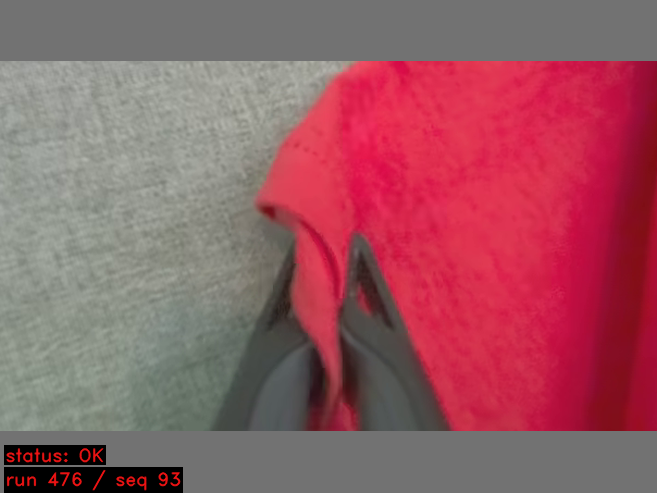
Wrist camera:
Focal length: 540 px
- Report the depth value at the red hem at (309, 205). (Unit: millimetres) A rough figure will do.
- It's 83 mm away.
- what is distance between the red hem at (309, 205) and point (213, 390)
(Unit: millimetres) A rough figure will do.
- I get 35 mm.
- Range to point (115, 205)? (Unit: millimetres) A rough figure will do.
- Roughly 90 mm.
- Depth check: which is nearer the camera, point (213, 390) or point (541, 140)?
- Point (213, 390) sits closer.
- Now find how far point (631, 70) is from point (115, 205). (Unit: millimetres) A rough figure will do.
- Around 116 mm, point to point.
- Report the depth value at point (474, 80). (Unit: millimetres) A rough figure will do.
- About 111 mm from the camera.
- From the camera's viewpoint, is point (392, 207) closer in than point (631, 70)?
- Yes.
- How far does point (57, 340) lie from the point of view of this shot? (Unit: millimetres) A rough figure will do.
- Its depth is about 84 mm.
